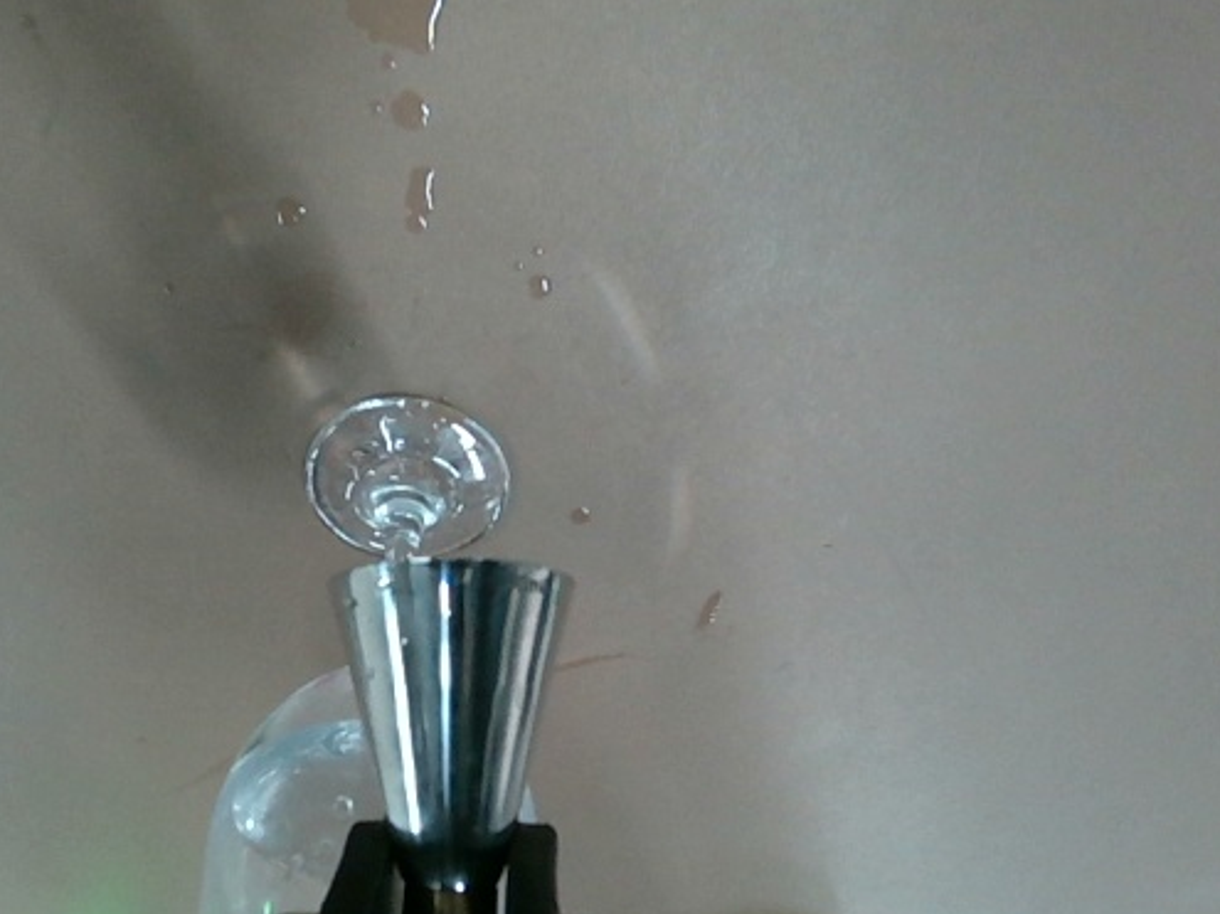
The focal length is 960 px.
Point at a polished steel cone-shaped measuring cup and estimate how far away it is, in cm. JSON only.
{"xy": [449, 639], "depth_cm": 13.6}
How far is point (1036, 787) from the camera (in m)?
0.461
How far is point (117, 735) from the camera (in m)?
0.422
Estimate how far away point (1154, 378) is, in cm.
30.6
